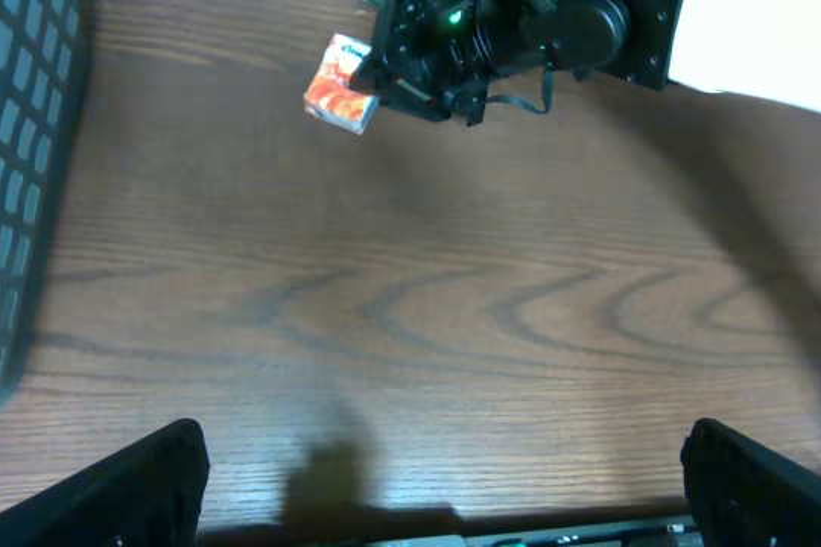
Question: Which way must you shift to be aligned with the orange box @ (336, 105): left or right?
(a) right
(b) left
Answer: b

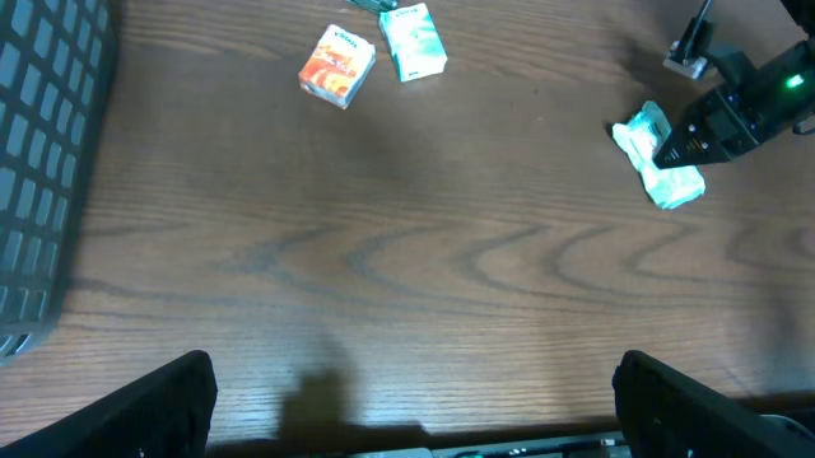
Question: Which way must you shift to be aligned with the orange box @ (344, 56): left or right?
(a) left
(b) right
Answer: a

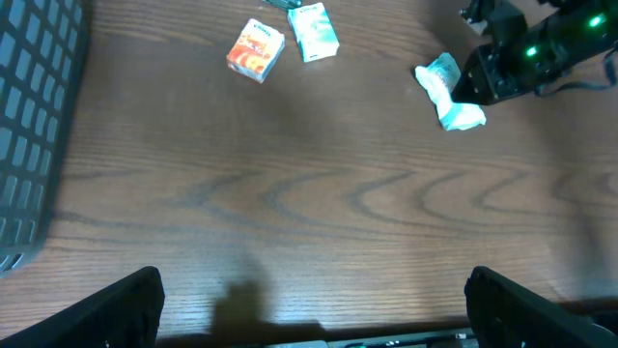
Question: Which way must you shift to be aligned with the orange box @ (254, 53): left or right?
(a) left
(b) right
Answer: a

